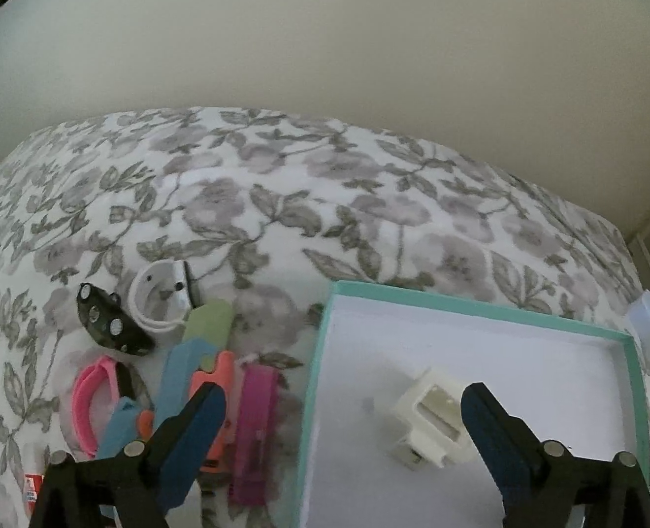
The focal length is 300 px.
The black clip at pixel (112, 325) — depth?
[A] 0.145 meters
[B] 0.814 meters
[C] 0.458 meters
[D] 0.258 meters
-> [A] 0.145 meters
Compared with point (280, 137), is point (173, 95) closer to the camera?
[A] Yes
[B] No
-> [B] No
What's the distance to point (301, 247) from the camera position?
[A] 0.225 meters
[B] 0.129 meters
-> [A] 0.225 meters
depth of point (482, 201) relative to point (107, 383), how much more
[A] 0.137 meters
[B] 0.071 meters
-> [A] 0.137 meters
